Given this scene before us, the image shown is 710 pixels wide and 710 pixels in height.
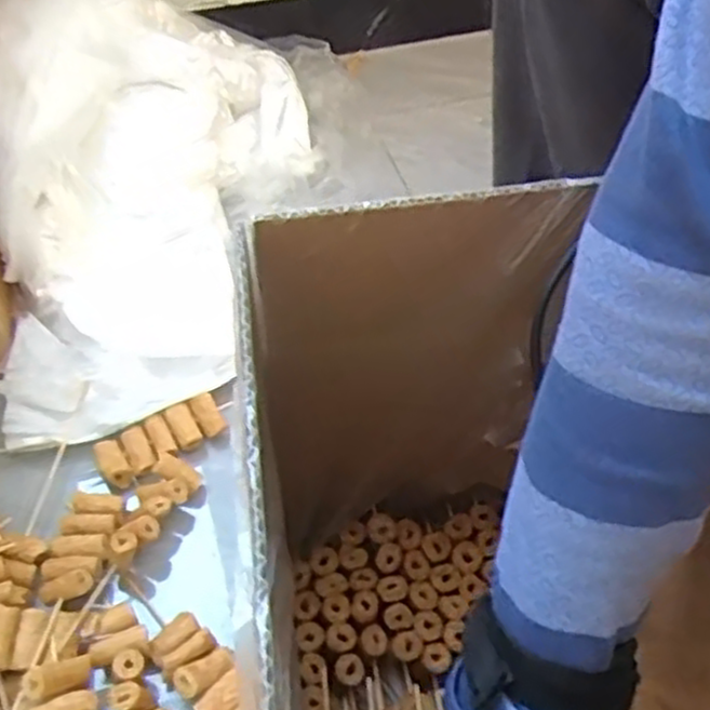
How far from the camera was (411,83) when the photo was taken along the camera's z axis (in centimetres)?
95.6

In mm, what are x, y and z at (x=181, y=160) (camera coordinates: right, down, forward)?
(-157, -176, 753)

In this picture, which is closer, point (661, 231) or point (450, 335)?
point (661, 231)

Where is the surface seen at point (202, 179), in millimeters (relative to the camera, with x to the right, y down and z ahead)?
(-141, -162, 772)

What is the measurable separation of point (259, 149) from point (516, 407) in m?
0.45

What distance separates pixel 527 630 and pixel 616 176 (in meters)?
0.17

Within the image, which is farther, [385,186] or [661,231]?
[385,186]

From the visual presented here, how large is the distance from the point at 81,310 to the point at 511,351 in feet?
1.22

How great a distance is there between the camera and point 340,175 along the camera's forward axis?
2.724ft

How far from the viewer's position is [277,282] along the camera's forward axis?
387mm

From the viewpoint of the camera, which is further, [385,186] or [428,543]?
[385,186]

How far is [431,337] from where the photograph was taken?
17.13 inches

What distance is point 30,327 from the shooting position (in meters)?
0.66

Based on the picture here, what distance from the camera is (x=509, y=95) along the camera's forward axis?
0.47 m

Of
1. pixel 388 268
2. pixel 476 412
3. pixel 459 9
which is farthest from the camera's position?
pixel 459 9

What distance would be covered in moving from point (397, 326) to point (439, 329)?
2.2 cm

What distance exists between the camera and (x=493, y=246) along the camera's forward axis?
389mm

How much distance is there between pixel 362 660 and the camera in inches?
20.45

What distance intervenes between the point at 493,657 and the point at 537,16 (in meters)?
0.31

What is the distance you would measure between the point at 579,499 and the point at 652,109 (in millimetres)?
132

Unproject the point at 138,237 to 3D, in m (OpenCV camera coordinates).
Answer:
(-0.186, -0.102, 0.717)

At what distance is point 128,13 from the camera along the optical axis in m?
0.78

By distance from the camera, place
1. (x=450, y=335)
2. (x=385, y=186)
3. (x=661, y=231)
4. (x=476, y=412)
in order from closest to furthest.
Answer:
(x=661, y=231)
(x=450, y=335)
(x=476, y=412)
(x=385, y=186)
